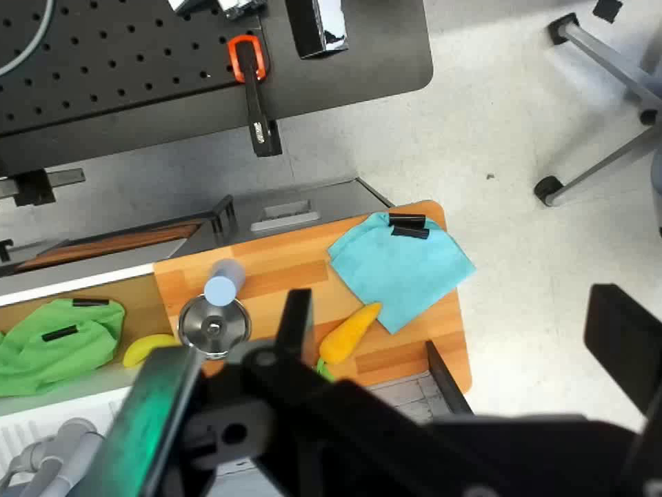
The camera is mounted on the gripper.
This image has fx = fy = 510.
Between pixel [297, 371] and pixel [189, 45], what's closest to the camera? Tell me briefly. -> pixel [297, 371]
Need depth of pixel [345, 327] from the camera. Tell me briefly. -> Looks like 68.4 cm.
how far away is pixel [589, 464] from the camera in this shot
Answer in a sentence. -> It's 8.1 cm away.
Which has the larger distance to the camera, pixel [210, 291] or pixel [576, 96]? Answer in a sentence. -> The more distant is pixel [576, 96].
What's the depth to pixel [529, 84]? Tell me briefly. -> Estimated at 120.6 cm.
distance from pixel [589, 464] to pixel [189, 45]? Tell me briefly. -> Close to 62.8 cm.
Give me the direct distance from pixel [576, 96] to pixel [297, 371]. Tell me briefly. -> Around 132.9 cm.
